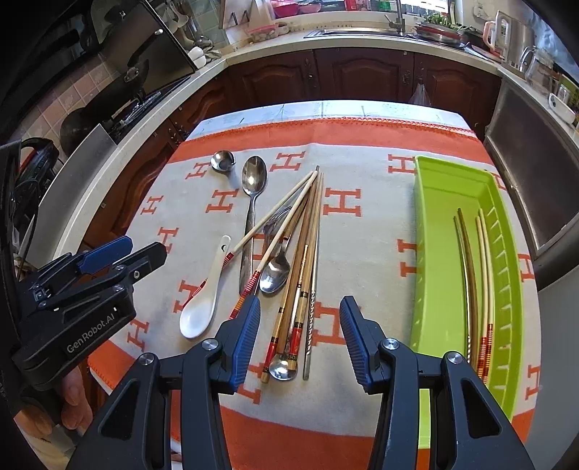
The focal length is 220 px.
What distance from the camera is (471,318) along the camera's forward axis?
0.549ft

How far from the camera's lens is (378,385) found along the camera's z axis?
0.064 meters

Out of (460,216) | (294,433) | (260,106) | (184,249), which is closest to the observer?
(294,433)

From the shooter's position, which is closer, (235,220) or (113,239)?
(235,220)

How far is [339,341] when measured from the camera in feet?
0.634

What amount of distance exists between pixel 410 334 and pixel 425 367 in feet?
0.441

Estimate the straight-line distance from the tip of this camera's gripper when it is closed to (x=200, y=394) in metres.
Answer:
0.084

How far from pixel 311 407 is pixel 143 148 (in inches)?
24.50

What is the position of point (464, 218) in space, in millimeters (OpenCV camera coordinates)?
(209, -37, 223)

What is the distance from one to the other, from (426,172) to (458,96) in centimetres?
76.2

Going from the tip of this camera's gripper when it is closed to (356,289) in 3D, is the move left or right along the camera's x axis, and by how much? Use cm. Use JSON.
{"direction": "right", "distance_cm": 5.6}

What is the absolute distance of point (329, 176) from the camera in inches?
11.64

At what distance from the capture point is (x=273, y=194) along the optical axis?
0.297 m

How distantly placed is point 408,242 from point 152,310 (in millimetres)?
335

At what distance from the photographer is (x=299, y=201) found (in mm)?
262

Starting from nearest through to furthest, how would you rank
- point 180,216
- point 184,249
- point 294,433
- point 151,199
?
point 294,433 < point 184,249 < point 180,216 < point 151,199

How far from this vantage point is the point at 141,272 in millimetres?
124

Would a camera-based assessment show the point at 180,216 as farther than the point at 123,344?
Yes

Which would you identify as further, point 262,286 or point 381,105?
point 381,105

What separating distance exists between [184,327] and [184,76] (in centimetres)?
95.5

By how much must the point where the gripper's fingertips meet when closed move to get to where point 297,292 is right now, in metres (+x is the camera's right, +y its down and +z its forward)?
(-0.003, 0.008, 0.087)

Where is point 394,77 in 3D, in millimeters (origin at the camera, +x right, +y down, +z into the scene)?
(354, -633, 592)

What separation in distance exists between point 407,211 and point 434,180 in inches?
2.43

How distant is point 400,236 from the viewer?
0.763ft

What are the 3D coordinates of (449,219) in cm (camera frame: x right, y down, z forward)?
(18.4, -3.3, 22.7)

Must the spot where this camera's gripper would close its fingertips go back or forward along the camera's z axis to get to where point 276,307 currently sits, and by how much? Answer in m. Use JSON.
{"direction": "forward", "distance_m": 0.091}

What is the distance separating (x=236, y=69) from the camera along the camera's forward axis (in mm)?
661
